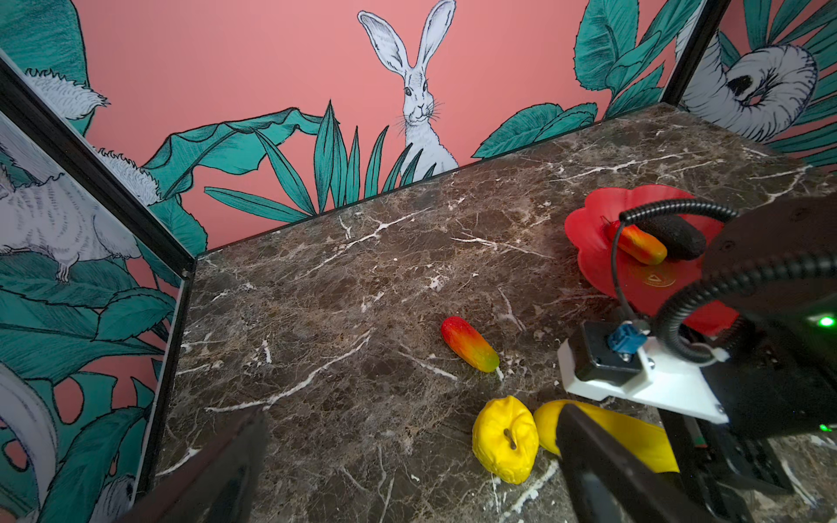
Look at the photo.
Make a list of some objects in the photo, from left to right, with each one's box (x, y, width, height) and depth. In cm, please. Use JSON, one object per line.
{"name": "red and yellow mango", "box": [441, 316, 59, 57], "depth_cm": 36.4}
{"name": "yellow bell pepper", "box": [472, 396, 67, 89], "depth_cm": 26.6}
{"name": "red plate", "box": [565, 185, 173, 151], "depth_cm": 41.8}

